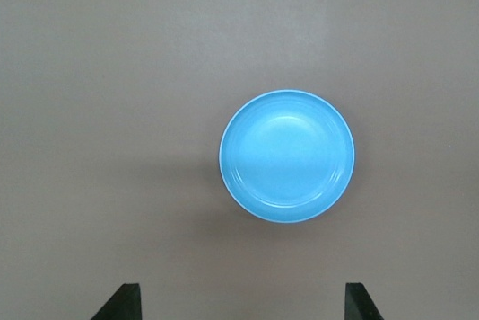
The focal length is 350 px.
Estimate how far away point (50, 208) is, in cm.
53.5
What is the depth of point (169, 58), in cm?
49.9
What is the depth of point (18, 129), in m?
0.511
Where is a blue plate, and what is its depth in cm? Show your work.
Position in the image: (287, 147)
Edges: (239, 204), (334, 109)
Apparent size = sqrt((334 - 239)^2 + (204 - 109)^2) = 134 px
True size: about 19.7 cm
Distance = focal length * true size / apparent size = 350 * 19.7 / 134 = 51.5 cm
